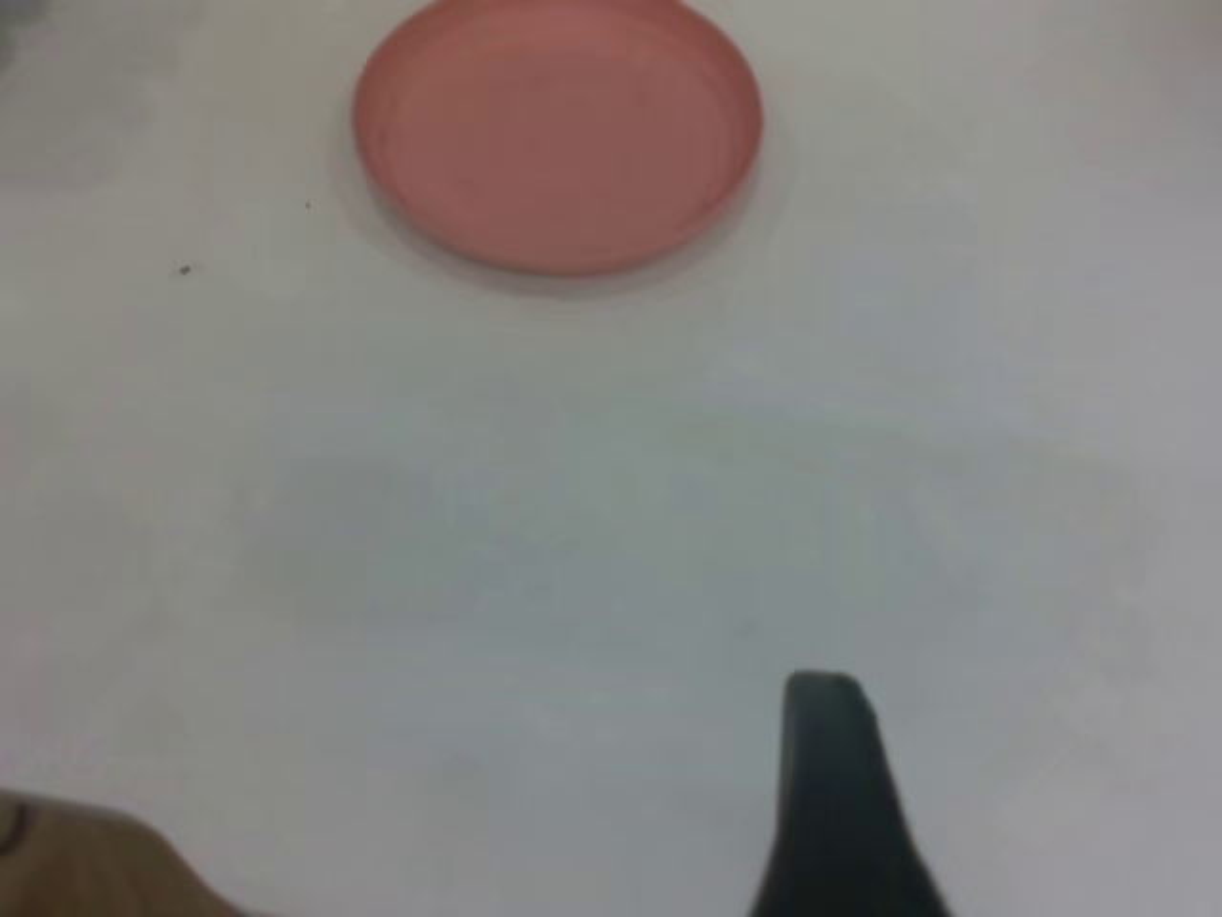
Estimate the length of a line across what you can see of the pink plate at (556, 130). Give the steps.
Real size: about 19.9 cm
Edges: (356, 137), (758, 137)
Apparent size = 758 - 356 = 402 px
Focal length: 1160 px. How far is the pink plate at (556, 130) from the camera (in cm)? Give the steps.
Depth = focal length * real size / apparent size = 1160 * 19.9 / 402 = 57.4 cm
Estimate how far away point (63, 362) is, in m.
0.526
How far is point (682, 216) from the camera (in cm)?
56.6
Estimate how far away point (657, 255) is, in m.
0.559
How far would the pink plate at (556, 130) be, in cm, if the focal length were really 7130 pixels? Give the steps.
Depth = focal length * real size / apparent size = 7130 * 19.9 / 402 = 353.0 cm
